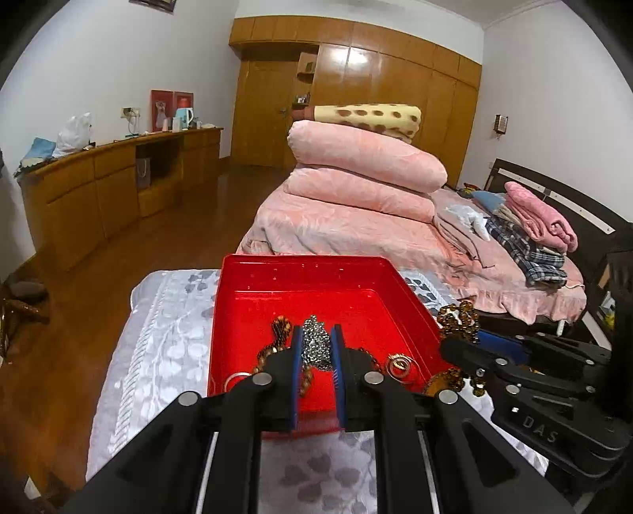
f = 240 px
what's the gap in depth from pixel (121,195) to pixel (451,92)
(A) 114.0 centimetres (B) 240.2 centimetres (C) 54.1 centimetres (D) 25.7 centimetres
A
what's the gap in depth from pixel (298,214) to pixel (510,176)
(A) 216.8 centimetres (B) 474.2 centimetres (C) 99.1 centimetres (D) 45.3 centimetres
C
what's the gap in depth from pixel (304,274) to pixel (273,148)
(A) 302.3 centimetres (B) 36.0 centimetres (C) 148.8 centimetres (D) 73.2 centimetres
A
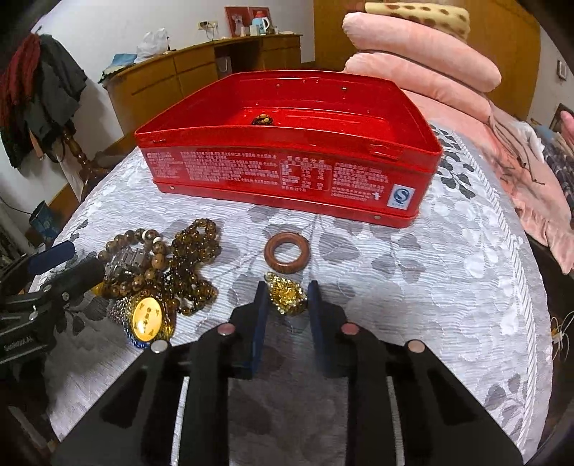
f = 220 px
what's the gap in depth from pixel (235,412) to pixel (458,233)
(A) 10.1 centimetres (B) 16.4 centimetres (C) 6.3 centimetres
C
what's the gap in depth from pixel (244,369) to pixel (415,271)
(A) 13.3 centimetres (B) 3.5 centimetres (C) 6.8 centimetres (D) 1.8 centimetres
C
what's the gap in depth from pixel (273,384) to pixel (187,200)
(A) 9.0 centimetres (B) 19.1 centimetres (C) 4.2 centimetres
A
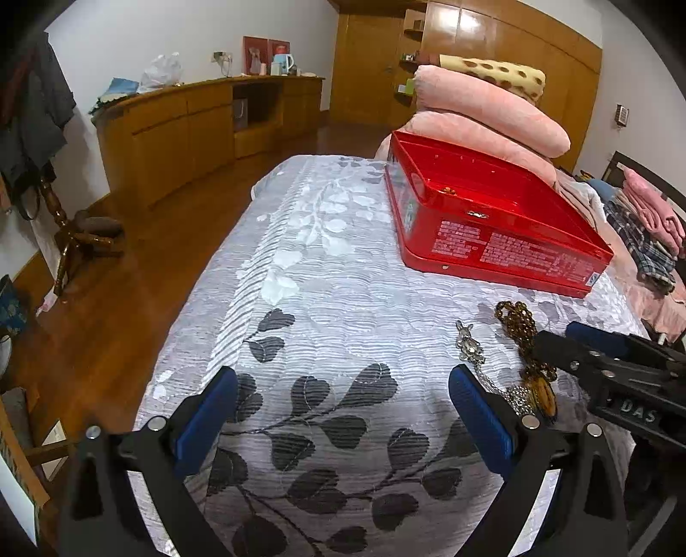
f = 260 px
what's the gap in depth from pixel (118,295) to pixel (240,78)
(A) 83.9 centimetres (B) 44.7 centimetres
B
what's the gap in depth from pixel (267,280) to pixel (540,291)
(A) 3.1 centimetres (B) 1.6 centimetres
A
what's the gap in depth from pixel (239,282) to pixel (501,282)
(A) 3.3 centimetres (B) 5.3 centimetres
A
